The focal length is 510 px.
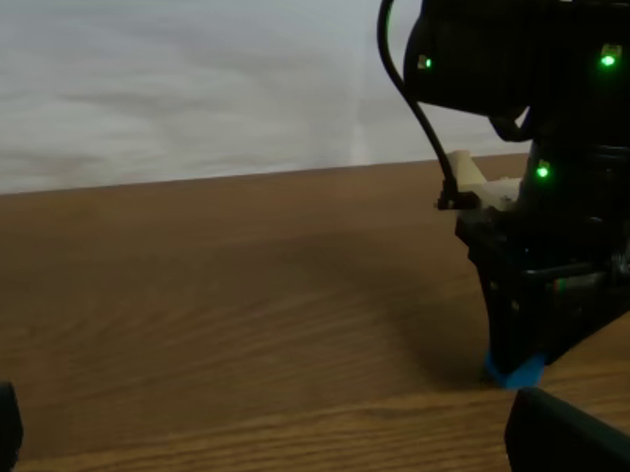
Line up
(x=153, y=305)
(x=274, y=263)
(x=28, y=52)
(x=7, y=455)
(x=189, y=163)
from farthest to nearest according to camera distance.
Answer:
(x=189, y=163) > (x=28, y=52) > (x=274, y=263) > (x=153, y=305) > (x=7, y=455)

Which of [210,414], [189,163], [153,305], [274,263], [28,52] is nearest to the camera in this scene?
[210,414]

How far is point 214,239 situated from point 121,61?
0.759ft

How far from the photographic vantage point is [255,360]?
1.180 feet

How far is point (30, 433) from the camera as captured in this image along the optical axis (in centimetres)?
29.0

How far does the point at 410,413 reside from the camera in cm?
32.9

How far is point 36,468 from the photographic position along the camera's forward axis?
0.891ft

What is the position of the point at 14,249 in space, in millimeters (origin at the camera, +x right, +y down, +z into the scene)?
(-296, 13, 469)

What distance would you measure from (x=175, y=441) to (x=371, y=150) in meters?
0.487

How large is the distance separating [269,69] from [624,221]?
43.8 centimetres

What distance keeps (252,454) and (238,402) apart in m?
0.040

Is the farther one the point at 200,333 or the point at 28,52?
the point at 28,52

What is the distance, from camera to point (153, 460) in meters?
0.283

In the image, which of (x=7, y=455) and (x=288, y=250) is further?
(x=288, y=250)

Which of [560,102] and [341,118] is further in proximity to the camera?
[341,118]

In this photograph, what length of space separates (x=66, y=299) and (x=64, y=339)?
2.09 inches

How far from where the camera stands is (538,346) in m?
0.309

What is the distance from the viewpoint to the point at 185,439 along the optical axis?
0.296 m

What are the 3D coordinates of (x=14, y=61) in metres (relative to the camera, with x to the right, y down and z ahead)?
(-0.321, -0.187, 0.506)

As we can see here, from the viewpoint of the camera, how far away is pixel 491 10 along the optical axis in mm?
251

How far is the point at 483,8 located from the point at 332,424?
0.245 meters

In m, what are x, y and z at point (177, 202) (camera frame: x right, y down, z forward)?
(-0.160, -0.039, 0.575)

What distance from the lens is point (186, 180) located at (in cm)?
63.0
